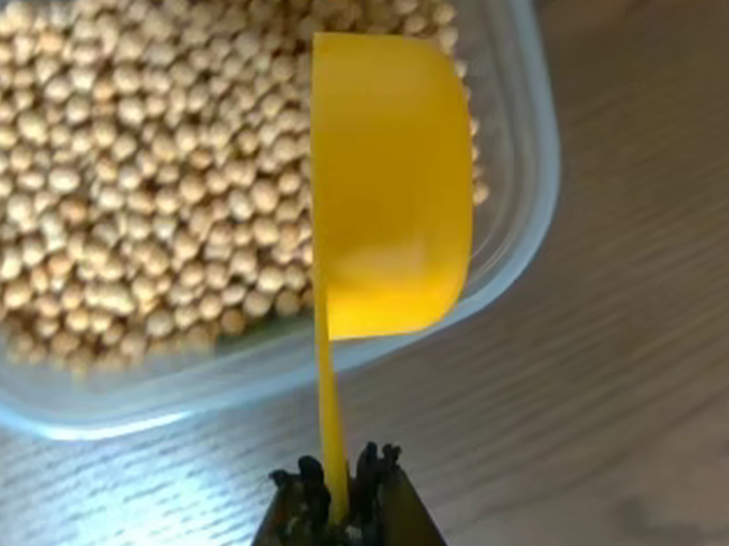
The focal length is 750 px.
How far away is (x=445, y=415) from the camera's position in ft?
0.92

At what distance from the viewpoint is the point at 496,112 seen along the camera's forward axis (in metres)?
0.20

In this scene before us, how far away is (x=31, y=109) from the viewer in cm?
17.5

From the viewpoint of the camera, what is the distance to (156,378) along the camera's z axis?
184 millimetres

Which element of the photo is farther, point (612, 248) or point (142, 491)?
point (612, 248)

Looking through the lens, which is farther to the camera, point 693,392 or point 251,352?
point 693,392

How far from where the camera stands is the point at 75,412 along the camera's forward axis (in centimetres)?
17.5

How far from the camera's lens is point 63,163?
17.9 centimetres

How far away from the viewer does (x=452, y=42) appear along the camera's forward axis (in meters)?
0.20

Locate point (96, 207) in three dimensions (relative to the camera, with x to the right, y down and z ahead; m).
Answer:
(-0.067, -0.017, 0.184)

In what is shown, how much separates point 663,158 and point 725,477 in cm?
13.6

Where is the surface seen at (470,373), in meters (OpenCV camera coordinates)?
(0.039, 0.037, 0.279)

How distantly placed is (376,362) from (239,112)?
0.373 ft

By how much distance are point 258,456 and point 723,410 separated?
0.19 m

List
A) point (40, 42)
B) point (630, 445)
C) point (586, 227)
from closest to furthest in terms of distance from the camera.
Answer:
1. point (40, 42)
2. point (586, 227)
3. point (630, 445)

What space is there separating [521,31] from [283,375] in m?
0.10

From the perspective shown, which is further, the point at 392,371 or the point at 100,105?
the point at 392,371

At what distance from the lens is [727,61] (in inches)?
11.07

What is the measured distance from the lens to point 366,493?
0.275 feet

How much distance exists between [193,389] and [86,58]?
0.281 feet

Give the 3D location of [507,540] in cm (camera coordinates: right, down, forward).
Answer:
(5.5, 10.4, 29.7)

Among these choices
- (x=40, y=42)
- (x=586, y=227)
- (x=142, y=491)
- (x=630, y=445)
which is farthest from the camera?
(x=630, y=445)

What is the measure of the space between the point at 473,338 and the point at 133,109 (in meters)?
0.15
